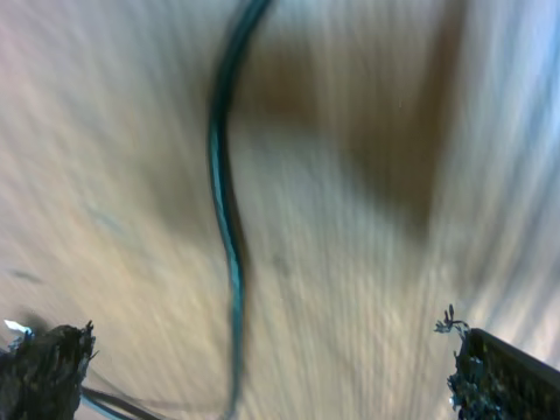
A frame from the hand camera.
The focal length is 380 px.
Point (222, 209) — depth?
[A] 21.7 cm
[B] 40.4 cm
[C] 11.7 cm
[C] 11.7 cm
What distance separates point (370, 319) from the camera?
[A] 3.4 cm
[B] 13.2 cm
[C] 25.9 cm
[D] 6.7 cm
[B] 13.2 cm
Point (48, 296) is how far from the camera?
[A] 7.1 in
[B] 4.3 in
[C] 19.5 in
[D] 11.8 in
[A] 7.1 in
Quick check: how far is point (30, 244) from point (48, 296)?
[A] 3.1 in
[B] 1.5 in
[B] 1.5 in
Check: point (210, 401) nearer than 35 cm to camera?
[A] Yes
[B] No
[A] Yes
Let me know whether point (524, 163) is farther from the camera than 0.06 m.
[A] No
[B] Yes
[B] Yes
